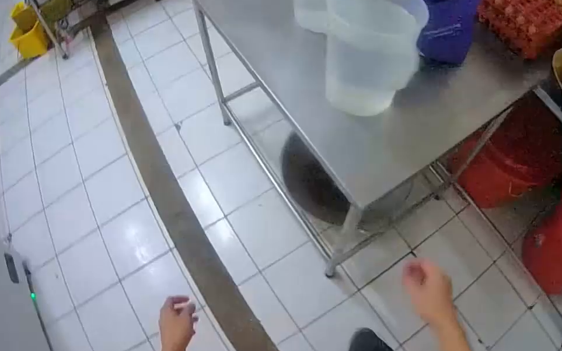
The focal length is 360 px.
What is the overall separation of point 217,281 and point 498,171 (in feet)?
4.082

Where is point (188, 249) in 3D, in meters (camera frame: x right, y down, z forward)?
(-0.413, 0.323, 1.538)

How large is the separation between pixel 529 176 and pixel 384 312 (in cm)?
83.4

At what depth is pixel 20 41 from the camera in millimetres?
1969

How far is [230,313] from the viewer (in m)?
1.400

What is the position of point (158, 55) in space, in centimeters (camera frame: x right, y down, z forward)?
(-74.7, -71.1, 199.3)

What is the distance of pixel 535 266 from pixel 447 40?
45.91 inches

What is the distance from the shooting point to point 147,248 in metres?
1.548

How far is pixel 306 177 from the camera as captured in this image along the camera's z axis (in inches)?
60.95

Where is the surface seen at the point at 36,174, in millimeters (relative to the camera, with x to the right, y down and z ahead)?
(-1418, -5, 1732)

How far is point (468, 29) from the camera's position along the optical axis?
2.622 feet

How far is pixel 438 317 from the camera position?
46.4 cm

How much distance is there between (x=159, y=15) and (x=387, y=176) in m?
2.020

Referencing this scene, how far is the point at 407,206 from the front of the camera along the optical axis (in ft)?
4.870

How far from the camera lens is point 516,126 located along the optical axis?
3.746ft

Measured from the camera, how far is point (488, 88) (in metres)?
0.835
